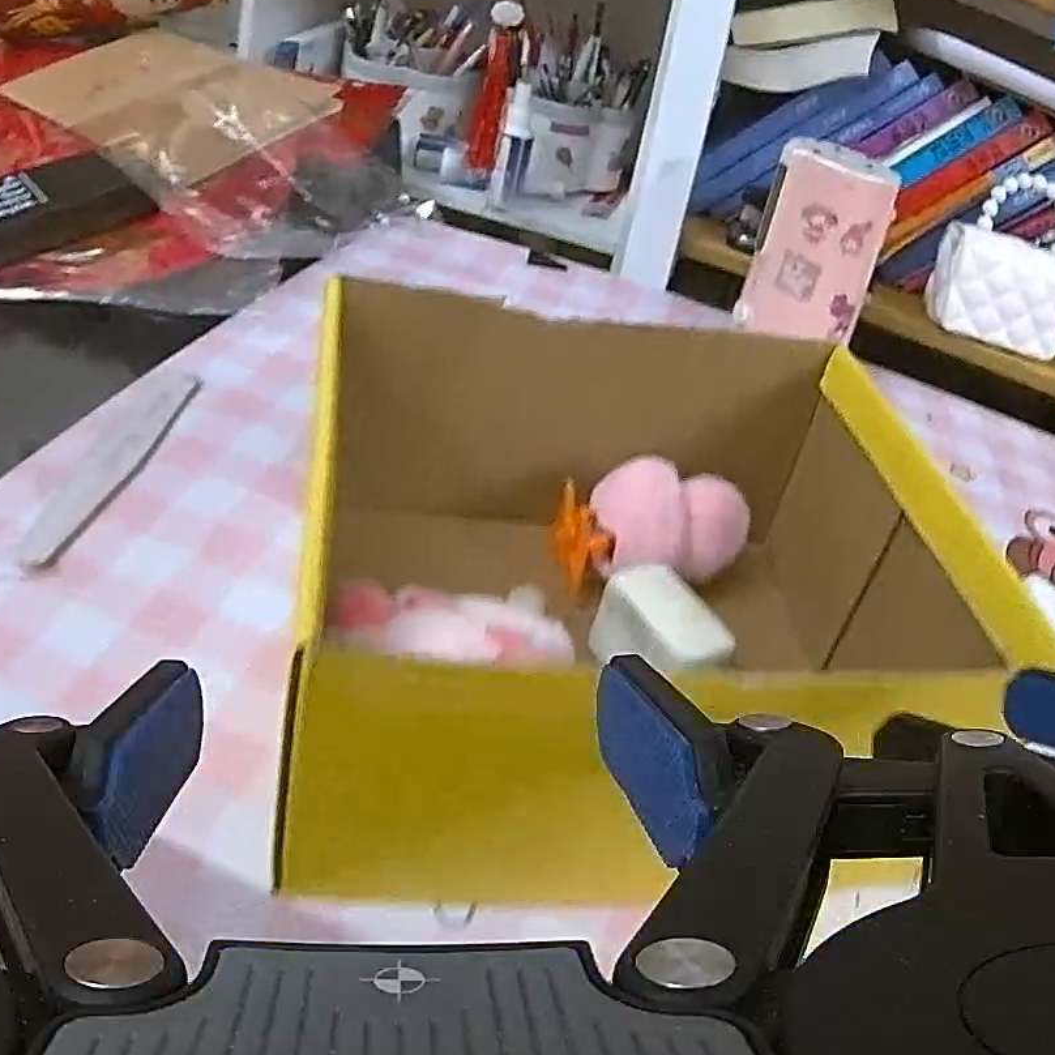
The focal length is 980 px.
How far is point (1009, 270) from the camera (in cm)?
66.0
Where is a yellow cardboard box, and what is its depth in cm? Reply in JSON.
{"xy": [481, 771], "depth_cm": 25.3}
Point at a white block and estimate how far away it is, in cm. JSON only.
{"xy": [663, 620], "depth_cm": 36.7}
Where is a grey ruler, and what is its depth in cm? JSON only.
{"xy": [112, 483], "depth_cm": 45.3}
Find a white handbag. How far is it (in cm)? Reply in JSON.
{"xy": [1003, 287], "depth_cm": 66.6}
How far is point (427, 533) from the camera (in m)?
0.459
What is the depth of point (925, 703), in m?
0.247
